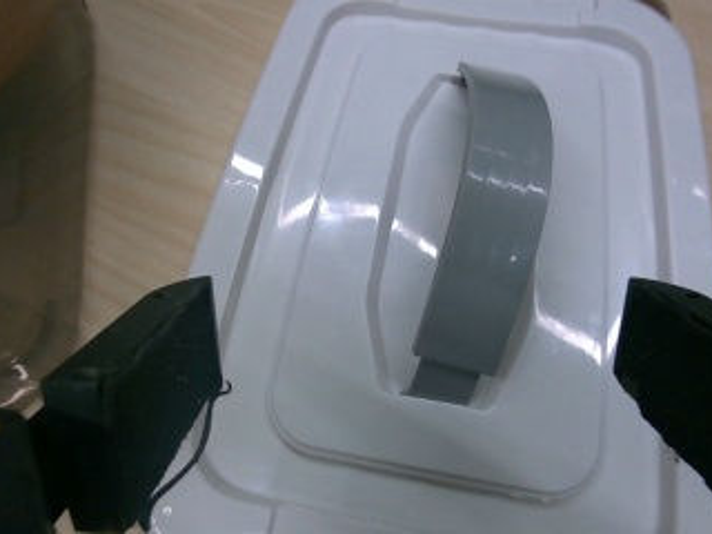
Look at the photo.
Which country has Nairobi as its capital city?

Nairobi is the capital of Kenya.

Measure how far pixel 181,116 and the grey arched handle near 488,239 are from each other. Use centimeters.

Roughly 14.3 centimeters.

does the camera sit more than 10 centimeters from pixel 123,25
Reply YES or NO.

YES.

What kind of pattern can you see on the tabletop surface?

Light wood grain

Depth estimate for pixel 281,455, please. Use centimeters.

Roughly 14.9 centimeters.

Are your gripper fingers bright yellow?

No, my gripper fingers are black.

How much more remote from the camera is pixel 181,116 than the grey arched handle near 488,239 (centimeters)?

Roughly 7.7 centimeters.

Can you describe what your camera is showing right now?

Two black gripper fingers are over a glossy white plastic lid with a grey arched handle, resting on a light wooden surface beside a see-through container.

